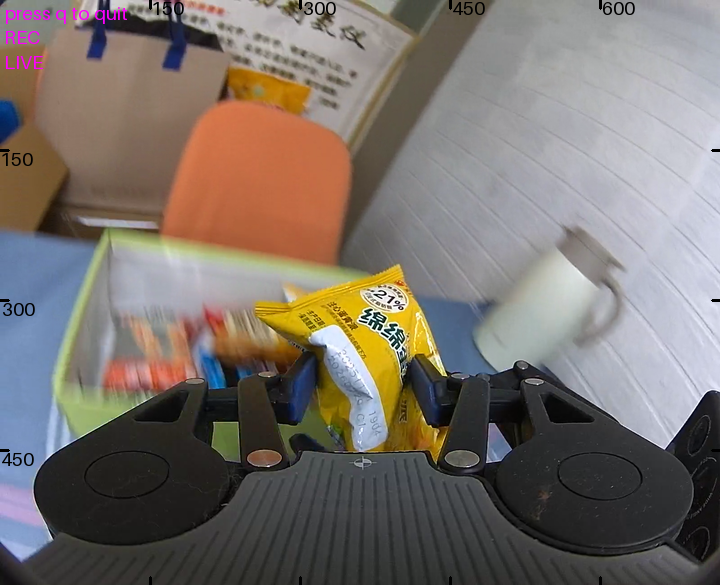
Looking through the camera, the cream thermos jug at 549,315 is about 46 cm away.
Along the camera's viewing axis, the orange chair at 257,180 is 60 cm out.
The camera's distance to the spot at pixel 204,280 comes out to 29 cm.
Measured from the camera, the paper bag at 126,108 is 48 cm away.
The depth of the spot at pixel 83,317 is 17 cm.
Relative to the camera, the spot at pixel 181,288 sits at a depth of 29 cm.
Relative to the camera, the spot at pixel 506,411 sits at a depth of 9 cm.
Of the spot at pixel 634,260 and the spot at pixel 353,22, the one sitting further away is the spot at pixel 353,22.
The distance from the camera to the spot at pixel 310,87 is 82 cm.
